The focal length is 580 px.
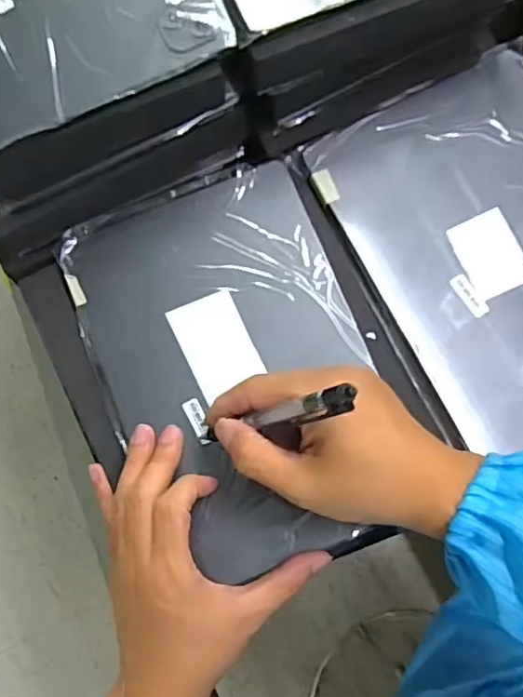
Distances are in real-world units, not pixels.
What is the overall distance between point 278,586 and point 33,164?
29.9 cm

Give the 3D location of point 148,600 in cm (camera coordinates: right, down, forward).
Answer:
(-6.6, 14.8, 31.1)

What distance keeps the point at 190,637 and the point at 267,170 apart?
31.2cm

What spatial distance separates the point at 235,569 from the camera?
14.16 inches

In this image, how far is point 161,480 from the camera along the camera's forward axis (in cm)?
33.8

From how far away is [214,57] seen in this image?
1.227 ft

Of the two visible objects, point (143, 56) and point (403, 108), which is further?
point (403, 108)

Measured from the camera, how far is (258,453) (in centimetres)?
30.2

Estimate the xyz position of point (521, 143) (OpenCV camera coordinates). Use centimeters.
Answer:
(17.5, -13.0, 42.7)

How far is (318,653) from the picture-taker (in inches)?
36.48

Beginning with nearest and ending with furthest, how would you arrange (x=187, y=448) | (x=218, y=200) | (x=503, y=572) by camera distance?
(x=503, y=572), (x=187, y=448), (x=218, y=200)

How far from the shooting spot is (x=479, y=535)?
27.7 cm

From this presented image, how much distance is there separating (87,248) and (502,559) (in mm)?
322

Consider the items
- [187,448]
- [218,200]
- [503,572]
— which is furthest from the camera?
[218,200]

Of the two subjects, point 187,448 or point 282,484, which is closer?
point 282,484

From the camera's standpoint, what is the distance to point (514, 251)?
0.403 m

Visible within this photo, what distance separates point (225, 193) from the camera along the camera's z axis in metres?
0.421

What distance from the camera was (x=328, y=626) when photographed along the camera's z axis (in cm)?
93.9

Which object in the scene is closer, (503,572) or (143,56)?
(503,572)

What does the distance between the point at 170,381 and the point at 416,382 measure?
0.160m

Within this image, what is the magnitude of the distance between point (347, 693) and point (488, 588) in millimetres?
775

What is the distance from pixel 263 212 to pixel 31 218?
153 mm

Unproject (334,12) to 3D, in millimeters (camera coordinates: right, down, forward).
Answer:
(42, -189, 387)
